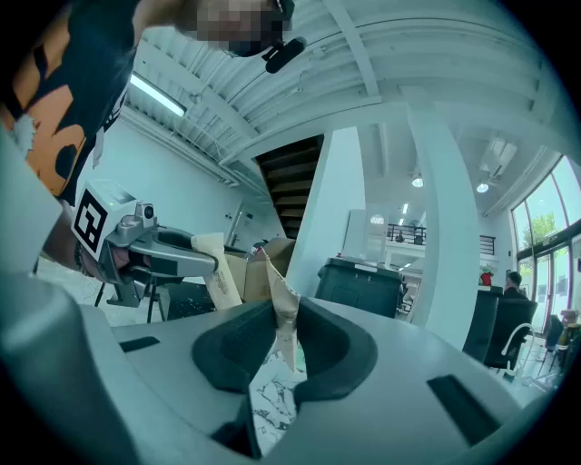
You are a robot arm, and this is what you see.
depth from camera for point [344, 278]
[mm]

It's 786 millimeters away.

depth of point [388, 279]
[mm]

677 millimeters, roughly.

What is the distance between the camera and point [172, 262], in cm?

I'd estimate 12.5 centimeters.

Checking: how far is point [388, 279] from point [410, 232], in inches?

~188.3 inches

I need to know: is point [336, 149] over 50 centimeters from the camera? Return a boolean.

true

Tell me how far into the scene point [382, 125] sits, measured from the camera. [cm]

That's 257.6 centimeters.

